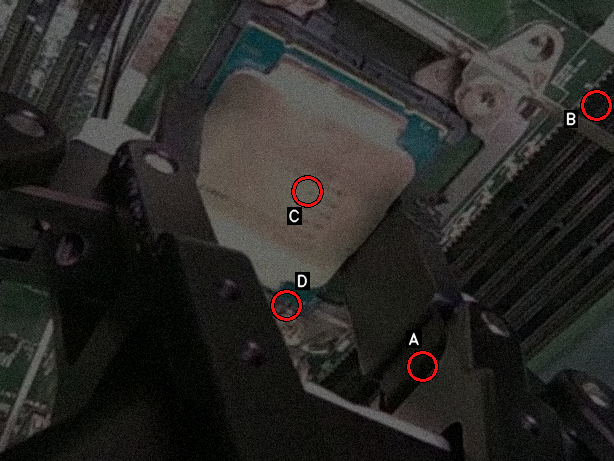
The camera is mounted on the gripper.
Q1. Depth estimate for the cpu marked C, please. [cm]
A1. 14.8 cm

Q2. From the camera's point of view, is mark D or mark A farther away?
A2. Mark D

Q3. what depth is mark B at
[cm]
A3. 15.1 cm

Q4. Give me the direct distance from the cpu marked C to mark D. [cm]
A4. 3.5 cm

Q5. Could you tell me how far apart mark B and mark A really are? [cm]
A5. 6.6 cm

